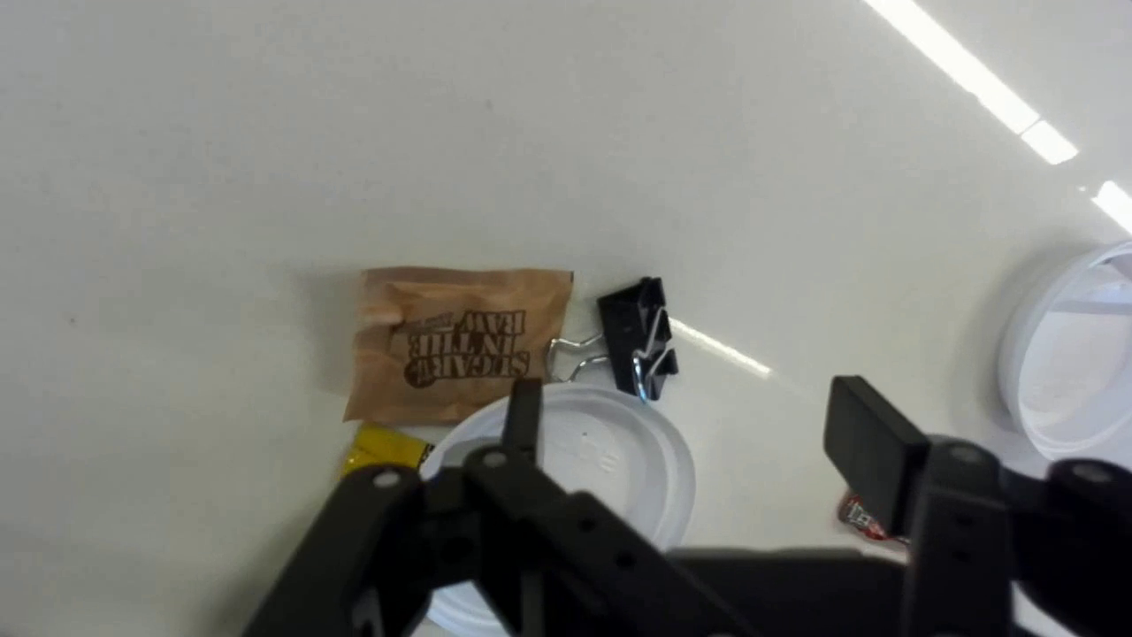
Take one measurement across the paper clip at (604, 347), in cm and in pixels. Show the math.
True span ≈ 3.9 cm
Edges: (545, 358), (670, 335)
Span in the image = sqrt((670 - 545)^2 + (358 - 335)^2) = 127 px
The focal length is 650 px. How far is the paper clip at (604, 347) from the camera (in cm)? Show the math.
Distance from the camera = focal length * true span / span in the image = 650 * 3.9 / 127 = 20.0 cm
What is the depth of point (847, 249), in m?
0.22
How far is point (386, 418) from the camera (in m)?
0.18
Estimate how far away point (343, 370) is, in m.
0.18
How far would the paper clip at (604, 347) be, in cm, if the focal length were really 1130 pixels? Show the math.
Distance from the camera = focal length * true span / span in the image = 1130 * 3.9 / 127 = 34.7 cm
